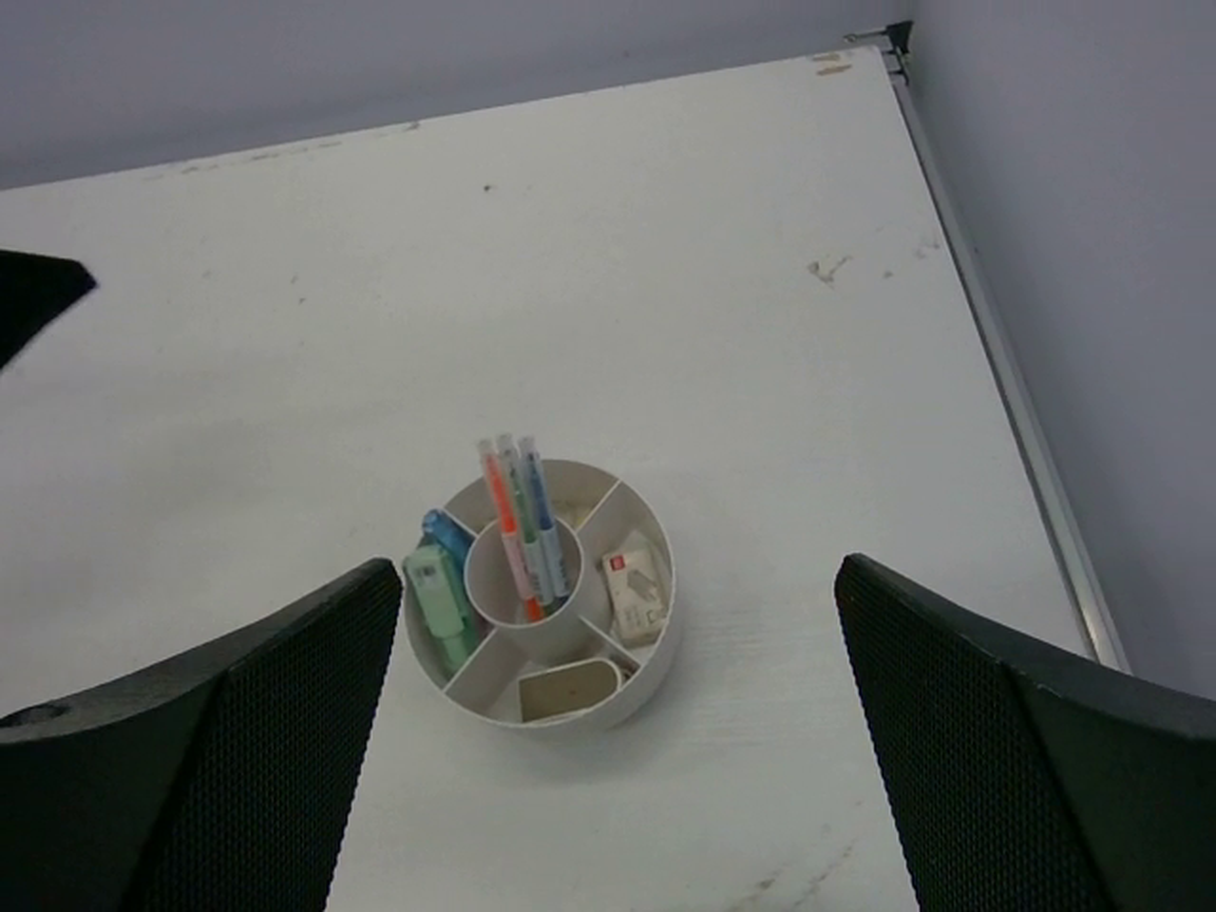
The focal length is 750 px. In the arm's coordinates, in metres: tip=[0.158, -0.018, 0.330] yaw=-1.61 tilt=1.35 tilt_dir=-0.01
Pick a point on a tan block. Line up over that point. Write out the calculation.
Tan block: at (561, 692)
Where the gripper would land: (699, 750)
Offset right in the picture ≈ -0.070 m
Offset up in the picture ≈ 0.023 m
Picture right, in the arm's axes = (cos(yaw), sin(yaw)) = (cos(-1.61), sin(-1.61)) = (-0.039, -0.999)
Picture up, in the arm's axes = (-sin(yaw), cos(yaw)) = (0.999, -0.039)
Move = offset right × picture right + offset up × picture up = -0.070 × (-0.039, -0.999) + 0.023 × (0.999, -0.039) = (0.026, 0.069) m
Target = tip + move = (0.158, -0.018) + (0.026, 0.069) = (0.184, 0.051) m
Length of the move = √(0.026² + 0.069²) = 0.074 m
Lined up to begin with (within 0.02 m)? 0.074 ≥ 0.02, so no
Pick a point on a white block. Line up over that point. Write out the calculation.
White block: at (635, 584)
Where the gripper would land: (699, 750)
Offset right in the picture ≈ -0.032 m
Offset up in the picture ≈ 0.089 m
Picture right, in the arm's axes = (cos(yaw), sin(yaw)) = (cos(-1.61), sin(-1.61)) = (-0.039, -0.999)
Picture up, in the arm's axes = (-sin(yaw), cos(yaw)) = (0.999, -0.039)
Move = offset right × picture right + offset up × picture up = -0.032 × (-0.039, -0.999) + 0.089 × (0.999, -0.039) = (0.090, 0.028) m
Target = tip + move = (0.158, -0.018) + (0.090, 0.028) = (0.248, 0.010) m
Length of the move = √(0.090² + 0.028²) = 0.094 m
Lined up to begin with (within 0.02 m)? 0.094 ≥ 0.02, so no
